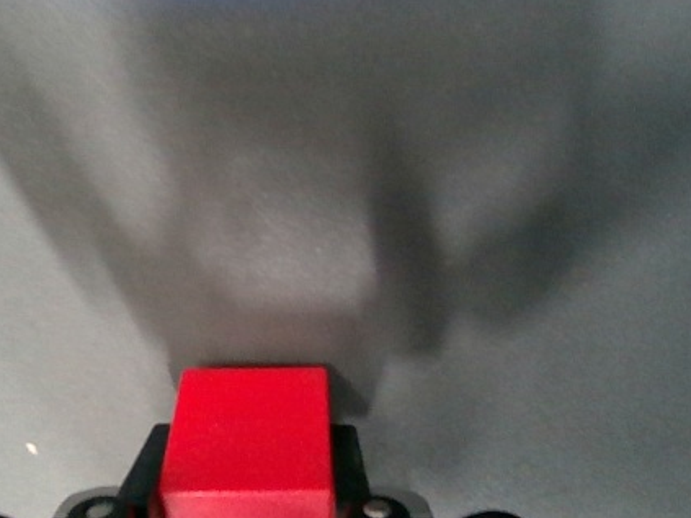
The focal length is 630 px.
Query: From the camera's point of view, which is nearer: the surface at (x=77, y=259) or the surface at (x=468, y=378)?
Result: the surface at (x=77, y=259)
